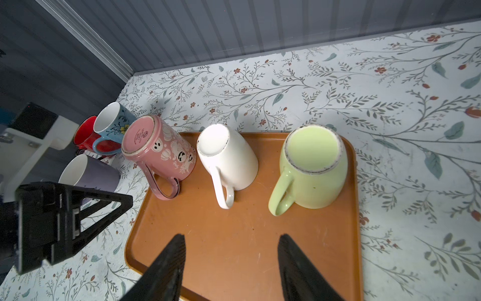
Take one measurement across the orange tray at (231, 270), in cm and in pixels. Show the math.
True size ≈ 38.8 cm
Edges: (137, 216), (358, 216)
Size in the image = 358 − 137 = 221 px
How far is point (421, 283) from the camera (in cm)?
18.0
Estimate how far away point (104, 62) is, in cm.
66.8
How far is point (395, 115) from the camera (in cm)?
26.0
